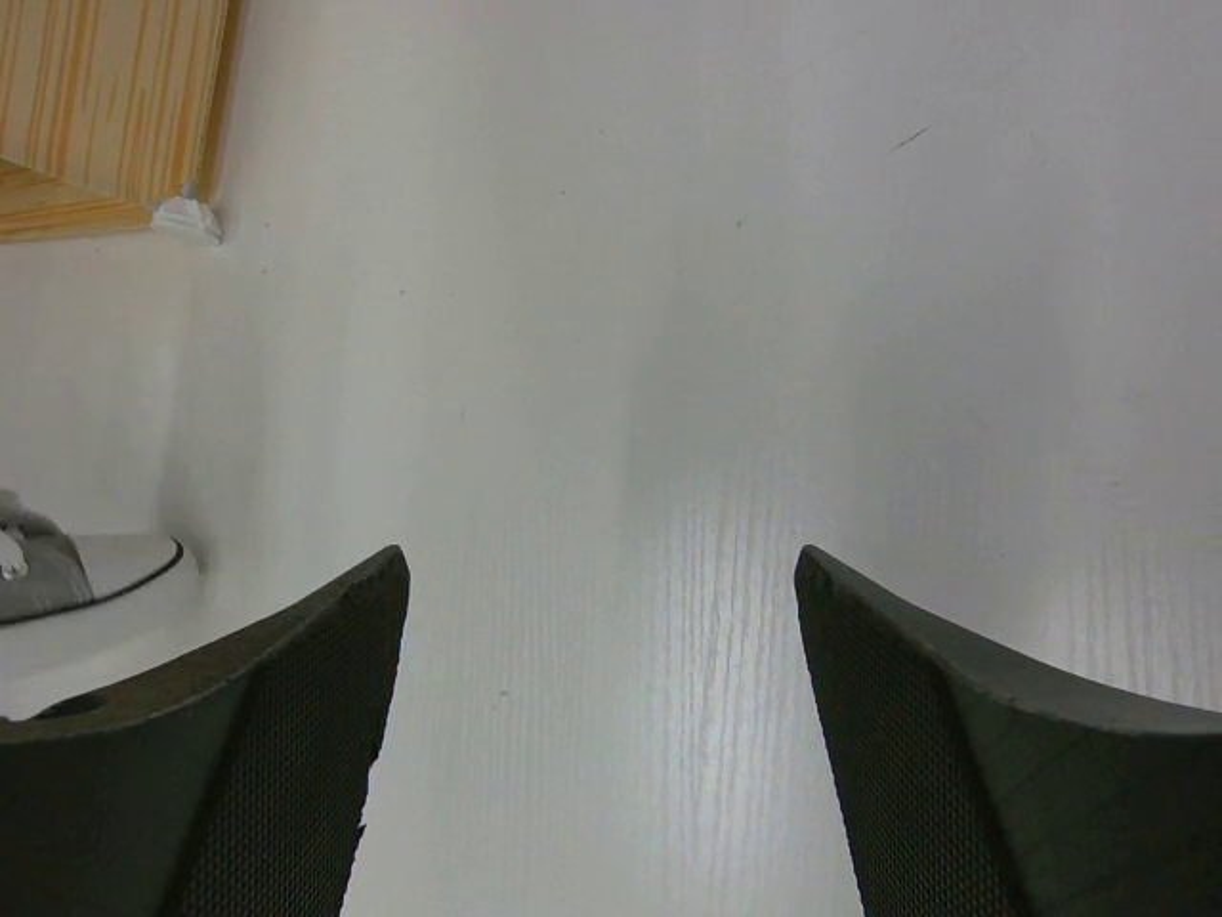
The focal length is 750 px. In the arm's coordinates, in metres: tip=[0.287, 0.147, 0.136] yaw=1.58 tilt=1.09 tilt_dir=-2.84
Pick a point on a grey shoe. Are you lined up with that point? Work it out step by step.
Grey shoe: at (52, 572)
Spot straight below the gripper: (778, 565)
Error right in the image ≈ -0.323 m
Error up in the image ≈ 0.000 m
Image right, in the arm's axes = (cos(yaw), sin(yaw)) = (cos(1.58), sin(1.58)) = (-0.009, 1.000)
Image up, in the arm's axes = (-sin(yaw), cos(yaw)) = (-1.000, -0.009)
Move = error right * image right + error up * image up = -0.323 * (-0.009, 1.000) + 0.000 * (-1.000, -0.009) = (0.003, -0.323) m
Target = tip + move = (0.287, 0.147) + (0.003, -0.323) = (0.290, -0.176) m
Distance to move = sqrt(0.003^2 + (-0.323)^2) = 0.323 m
Lined up (within 0.02 m)? 0.323 >= 0.02, so no
